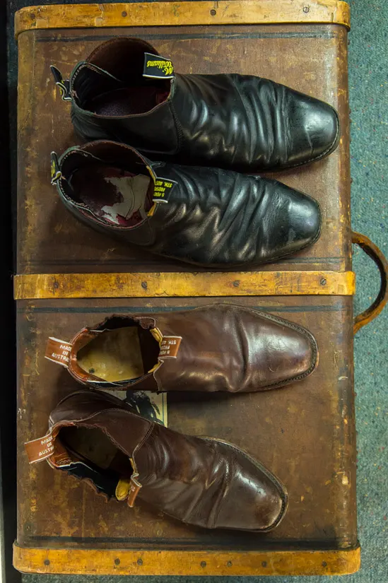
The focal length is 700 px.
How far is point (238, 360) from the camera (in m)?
0.739
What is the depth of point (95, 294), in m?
0.764
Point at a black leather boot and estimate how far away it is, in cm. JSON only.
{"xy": [195, 111], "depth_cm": 71.0}
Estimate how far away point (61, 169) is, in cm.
69.5
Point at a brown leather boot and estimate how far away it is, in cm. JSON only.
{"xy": [190, 350], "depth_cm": 71.2}
